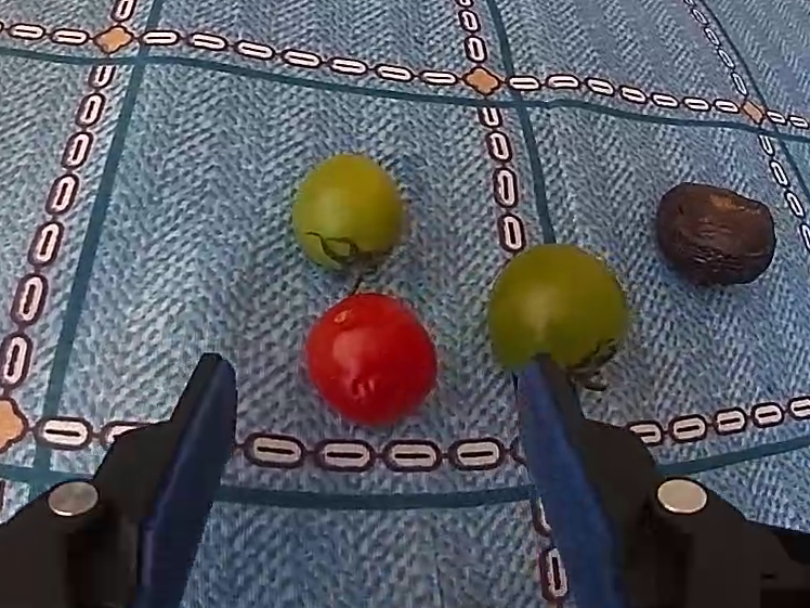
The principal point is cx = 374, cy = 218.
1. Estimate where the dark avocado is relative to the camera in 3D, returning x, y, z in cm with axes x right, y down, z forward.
(10.0, 0.8, 17.8)
